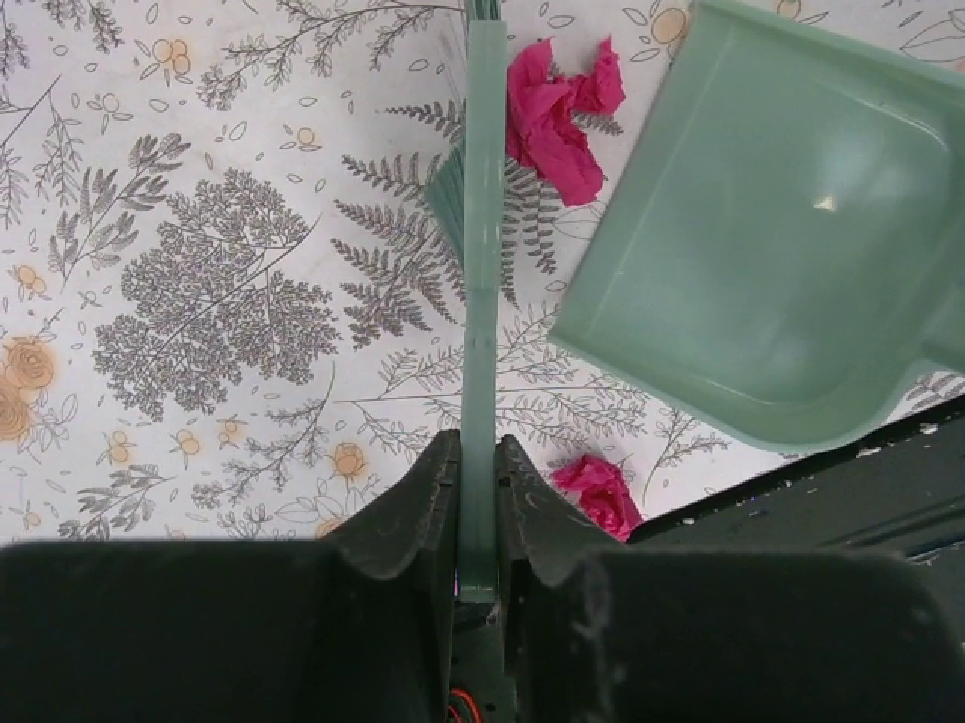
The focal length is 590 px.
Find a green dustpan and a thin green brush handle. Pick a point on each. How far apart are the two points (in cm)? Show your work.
Green dustpan: pixel (769, 279), depth: about 23.9 cm
Thin green brush handle: pixel (480, 83), depth: about 15.2 cm
Difference in the image plane: about 12.4 cm
Depth difference = 23.9 - 15.2 = 8.7 cm
Total distance = sqrt(difference in the image plane^2 + depth difference^2) = sqrt(12.4^2 + 8.7^2) = 15.1 cm
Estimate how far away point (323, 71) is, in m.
0.248
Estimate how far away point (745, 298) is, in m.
0.243
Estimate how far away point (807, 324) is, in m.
0.237
